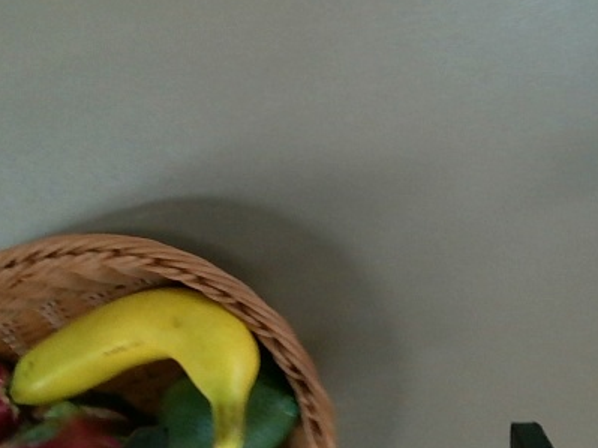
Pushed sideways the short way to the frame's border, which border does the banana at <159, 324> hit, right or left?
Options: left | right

left

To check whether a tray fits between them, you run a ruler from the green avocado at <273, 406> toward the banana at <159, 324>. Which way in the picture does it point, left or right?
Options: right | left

left

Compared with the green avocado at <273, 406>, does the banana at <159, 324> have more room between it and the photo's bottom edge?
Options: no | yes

yes

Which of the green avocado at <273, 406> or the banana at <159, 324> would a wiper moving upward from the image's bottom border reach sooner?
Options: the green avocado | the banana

the green avocado

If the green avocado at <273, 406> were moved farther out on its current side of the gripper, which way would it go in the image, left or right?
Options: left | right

left

